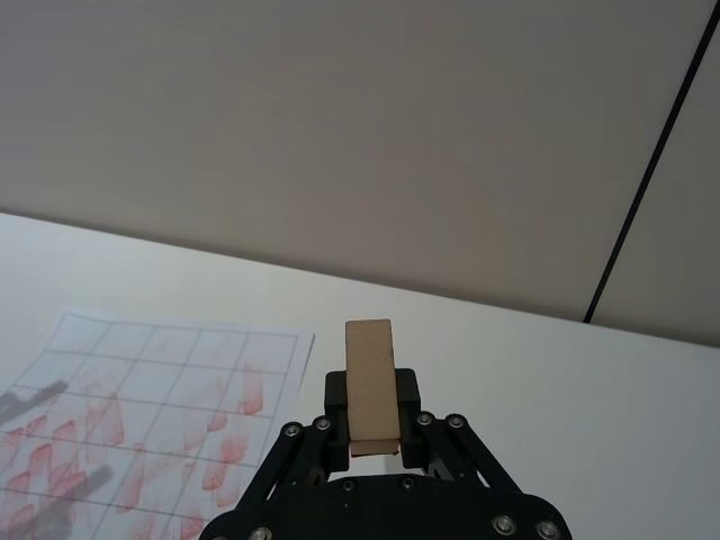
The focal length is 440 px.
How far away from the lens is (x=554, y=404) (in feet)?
0.94

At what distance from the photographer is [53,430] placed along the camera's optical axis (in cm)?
27.8

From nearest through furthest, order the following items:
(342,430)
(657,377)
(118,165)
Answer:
(342,430) < (657,377) < (118,165)

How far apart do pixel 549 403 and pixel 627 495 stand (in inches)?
2.49

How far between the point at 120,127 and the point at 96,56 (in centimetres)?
5.2

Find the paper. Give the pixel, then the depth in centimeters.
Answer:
(136, 428), 27.8 centimeters

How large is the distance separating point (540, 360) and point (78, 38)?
40.5cm

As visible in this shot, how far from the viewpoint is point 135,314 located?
344mm

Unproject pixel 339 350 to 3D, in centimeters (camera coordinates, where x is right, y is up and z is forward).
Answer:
(-1.7, -5.8, 31.9)

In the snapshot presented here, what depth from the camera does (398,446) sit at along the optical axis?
15.1 cm

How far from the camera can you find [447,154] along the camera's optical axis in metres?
0.30

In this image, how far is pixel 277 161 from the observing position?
0.33 metres

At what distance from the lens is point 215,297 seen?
35.6cm

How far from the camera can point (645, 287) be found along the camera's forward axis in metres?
0.32

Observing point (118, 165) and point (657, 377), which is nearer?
point (657, 377)

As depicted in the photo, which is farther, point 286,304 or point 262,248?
point 262,248

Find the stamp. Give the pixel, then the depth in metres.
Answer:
(370,384), 0.159 metres

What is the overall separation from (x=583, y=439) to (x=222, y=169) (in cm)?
31.9

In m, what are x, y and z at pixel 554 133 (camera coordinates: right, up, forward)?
(0.118, 0.085, 0.272)
